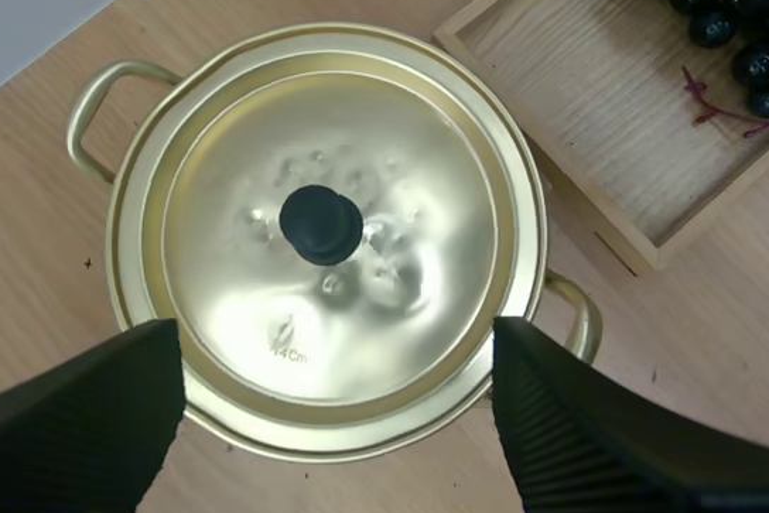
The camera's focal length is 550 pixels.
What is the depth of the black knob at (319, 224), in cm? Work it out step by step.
True span ≈ 2.5 cm
Opposite edges: (295, 249), (346, 198)
Span in the image = √((346 - 295)² + (249 - 198)²) = 72 px
Depth = focal length · true span / span in the image = 550 · 2.5 / 72 = 19.1 cm
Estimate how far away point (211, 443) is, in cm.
27.1
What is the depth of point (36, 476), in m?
0.071
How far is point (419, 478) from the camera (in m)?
0.263
